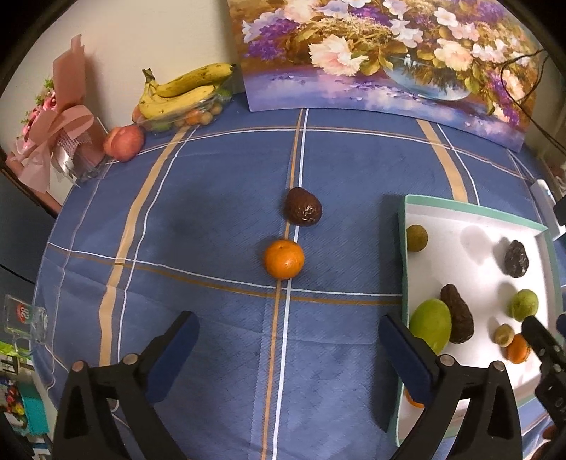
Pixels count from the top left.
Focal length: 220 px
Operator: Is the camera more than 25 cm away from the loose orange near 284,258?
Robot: No
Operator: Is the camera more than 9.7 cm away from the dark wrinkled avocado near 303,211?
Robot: Yes
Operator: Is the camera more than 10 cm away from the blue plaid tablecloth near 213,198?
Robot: Yes
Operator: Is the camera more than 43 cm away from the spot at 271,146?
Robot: No
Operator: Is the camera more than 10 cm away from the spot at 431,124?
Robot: Yes
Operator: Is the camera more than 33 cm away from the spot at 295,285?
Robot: No
